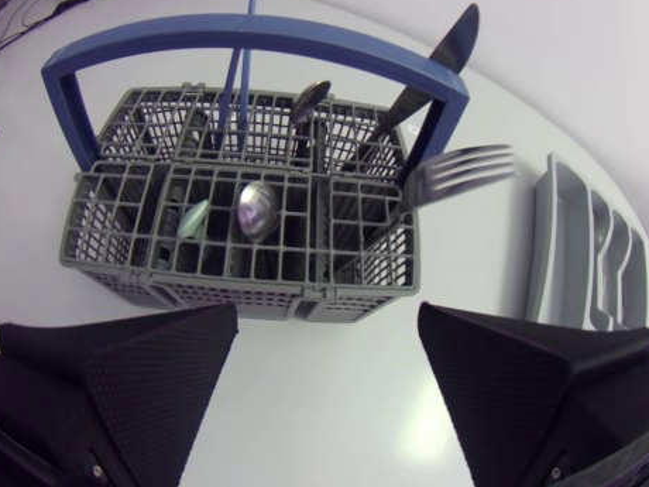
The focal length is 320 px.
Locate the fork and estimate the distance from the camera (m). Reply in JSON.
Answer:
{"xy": [466, 170], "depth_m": 0.126}

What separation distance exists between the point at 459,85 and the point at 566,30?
529 mm

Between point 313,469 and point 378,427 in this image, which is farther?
point 378,427

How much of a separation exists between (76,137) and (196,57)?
33.4 centimetres

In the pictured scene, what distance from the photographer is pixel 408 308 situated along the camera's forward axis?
0.300 m

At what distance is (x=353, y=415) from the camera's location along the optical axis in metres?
0.251

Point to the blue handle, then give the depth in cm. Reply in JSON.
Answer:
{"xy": [147, 43], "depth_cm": 9.4}

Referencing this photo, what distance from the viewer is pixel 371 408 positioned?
25.6cm

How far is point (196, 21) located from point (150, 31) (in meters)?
0.019

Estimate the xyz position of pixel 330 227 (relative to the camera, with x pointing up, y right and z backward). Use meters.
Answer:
(0.009, 0.004, -0.182)

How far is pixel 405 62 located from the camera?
0.113 m

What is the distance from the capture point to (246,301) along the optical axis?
0.662 ft

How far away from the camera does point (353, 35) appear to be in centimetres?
11.0

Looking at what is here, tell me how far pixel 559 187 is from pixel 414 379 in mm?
375

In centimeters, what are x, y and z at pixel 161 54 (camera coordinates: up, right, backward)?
(28.6, -25.3, -38.3)

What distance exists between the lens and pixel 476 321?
74 millimetres

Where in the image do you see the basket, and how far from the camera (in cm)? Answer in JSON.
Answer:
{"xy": [246, 266], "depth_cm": 17.4}

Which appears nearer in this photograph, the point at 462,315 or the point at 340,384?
the point at 462,315

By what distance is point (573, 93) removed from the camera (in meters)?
0.444

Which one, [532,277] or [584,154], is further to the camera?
[584,154]
